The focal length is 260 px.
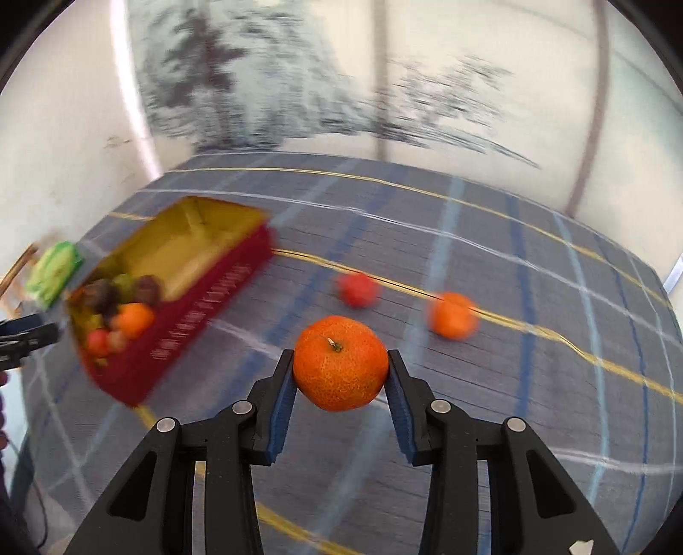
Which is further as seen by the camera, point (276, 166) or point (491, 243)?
point (276, 166)

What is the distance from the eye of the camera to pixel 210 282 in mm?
213

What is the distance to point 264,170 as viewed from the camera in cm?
48.2

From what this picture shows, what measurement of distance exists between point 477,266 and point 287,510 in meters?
0.28

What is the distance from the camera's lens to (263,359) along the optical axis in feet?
0.65

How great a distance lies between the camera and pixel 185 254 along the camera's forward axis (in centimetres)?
30.0

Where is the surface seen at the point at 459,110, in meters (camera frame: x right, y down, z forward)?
(0.257, -0.385, 0.424)

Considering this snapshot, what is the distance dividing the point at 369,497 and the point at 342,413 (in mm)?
63

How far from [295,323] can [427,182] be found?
342 millimetres

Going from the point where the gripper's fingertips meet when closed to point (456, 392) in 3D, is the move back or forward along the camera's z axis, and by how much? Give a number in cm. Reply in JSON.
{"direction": "forward", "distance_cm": 4.1}

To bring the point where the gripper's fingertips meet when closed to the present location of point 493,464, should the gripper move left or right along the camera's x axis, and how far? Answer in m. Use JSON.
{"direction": "right", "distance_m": 0.048}

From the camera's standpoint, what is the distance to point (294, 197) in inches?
14.96

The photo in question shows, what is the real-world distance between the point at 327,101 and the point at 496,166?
43.3 cm

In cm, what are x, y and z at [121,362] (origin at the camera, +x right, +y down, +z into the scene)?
(-16.7, 5.6, 14.4)

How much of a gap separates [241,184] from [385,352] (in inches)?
17.74

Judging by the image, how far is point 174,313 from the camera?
18.4cm

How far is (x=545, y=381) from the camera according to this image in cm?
16.3

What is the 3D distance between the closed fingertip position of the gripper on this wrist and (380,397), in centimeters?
6.7

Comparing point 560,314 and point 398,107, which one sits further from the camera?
point 398,107

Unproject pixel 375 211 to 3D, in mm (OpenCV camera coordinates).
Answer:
(48, -105, 341)

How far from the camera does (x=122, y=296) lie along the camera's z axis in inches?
8.77

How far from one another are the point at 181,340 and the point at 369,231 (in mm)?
236

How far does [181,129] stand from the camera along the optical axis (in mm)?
702

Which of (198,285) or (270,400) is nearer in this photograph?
(270,400)

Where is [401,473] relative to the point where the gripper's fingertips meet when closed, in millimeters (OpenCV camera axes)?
(39, 82, 6)

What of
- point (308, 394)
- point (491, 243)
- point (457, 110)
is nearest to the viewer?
point (308, 394)

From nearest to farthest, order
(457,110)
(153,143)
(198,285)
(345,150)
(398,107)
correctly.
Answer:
1. (198,285)
2. (457,110)
3. (398,107)
4. (345,150)
5. (153,143)
